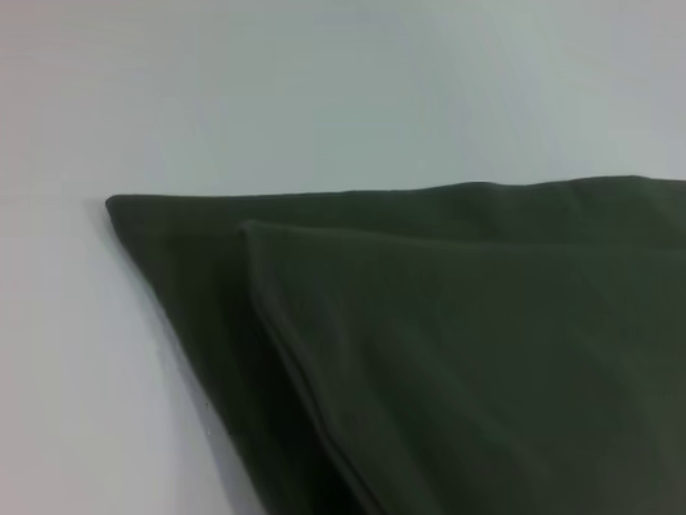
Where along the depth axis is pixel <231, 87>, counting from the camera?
384 millimetres
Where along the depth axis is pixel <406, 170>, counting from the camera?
386 millimetres
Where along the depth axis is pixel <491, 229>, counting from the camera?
373 millimetres
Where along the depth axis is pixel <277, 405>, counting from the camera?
258 millimetres
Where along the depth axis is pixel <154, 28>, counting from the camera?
397 millimetres
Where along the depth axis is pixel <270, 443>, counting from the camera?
247 millimetres
